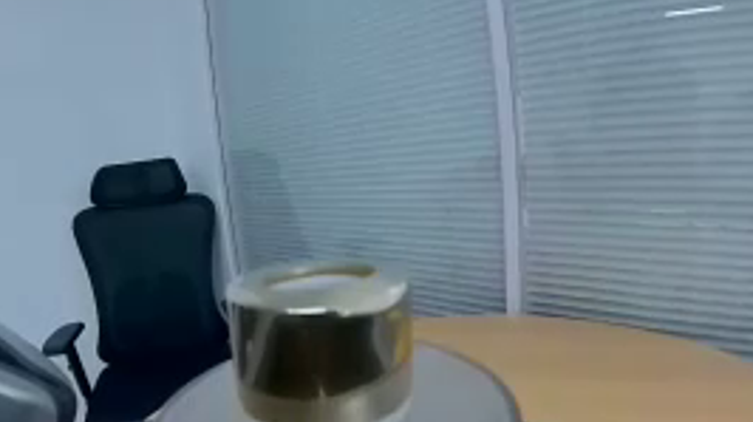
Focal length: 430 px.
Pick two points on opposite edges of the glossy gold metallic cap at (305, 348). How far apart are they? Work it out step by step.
Actual size ~ 2.8 cm
Endpoints: (233, 348), (411, 348)
Size in pixels = 411 - 233 = 178 px
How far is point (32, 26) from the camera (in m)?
1.28
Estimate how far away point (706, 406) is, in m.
0.44
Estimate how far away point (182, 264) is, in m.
1.49
